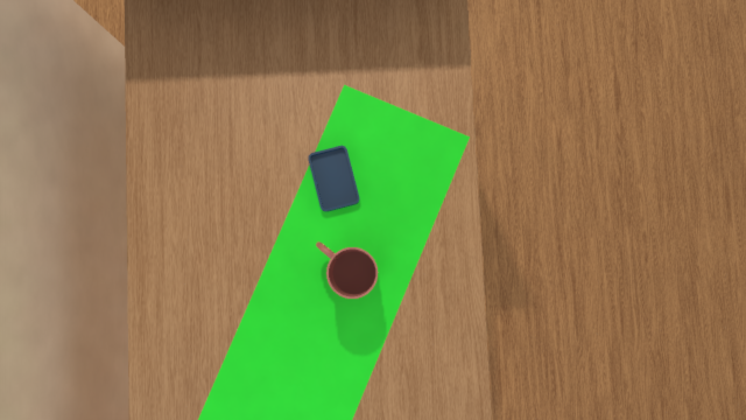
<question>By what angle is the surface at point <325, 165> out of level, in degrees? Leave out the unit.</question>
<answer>0</answer>
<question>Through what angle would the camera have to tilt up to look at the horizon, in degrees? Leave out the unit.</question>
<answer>85</answer>
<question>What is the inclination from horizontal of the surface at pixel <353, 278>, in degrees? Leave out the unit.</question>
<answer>0</answer>
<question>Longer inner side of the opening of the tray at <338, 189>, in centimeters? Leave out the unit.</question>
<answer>9.5</answer>
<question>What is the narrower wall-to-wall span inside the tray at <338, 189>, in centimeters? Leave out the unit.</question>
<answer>6.0</answer>
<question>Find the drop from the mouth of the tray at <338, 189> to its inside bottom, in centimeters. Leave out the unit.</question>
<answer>1.1</answer>
